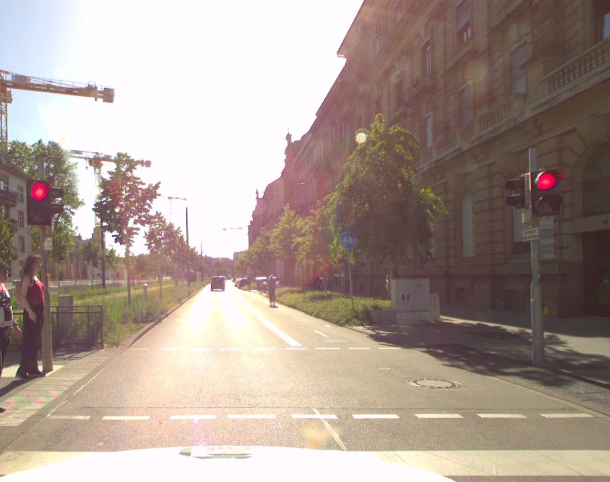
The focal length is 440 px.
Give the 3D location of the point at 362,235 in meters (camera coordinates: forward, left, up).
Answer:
(15.99, -1.78, 0.14)

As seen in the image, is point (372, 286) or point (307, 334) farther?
point (372, 286)

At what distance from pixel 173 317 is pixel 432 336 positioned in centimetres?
965

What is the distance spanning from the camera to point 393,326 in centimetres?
1400

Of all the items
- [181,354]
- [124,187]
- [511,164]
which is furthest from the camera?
[511,164]

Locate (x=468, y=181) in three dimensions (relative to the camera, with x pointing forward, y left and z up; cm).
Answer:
(2052, -642, 236)

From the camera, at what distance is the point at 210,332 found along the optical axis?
12.3 m

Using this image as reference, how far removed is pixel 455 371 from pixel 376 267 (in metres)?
23.6

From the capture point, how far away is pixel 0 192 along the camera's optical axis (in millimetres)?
44576

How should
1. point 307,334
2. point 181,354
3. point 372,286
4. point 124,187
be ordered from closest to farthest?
point 181,354, point 307,334, point 124,187, point 372,286

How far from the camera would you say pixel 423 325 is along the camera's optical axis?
14.0 meters

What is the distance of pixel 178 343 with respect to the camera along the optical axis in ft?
32.7

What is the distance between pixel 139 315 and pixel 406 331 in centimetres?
801

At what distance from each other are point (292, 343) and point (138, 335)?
3939 mm

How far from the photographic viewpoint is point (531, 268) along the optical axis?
54.7 ft

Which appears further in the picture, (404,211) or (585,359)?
(404,211)

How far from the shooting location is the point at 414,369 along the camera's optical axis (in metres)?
7.78

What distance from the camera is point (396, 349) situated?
10.1 meters

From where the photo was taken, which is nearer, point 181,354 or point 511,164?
point 181,354

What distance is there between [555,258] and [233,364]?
11.8 meters

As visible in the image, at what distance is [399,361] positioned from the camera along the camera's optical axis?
28.1 feet

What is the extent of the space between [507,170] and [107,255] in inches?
1866

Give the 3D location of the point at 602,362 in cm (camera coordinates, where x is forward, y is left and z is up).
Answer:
(839, -473, -202)
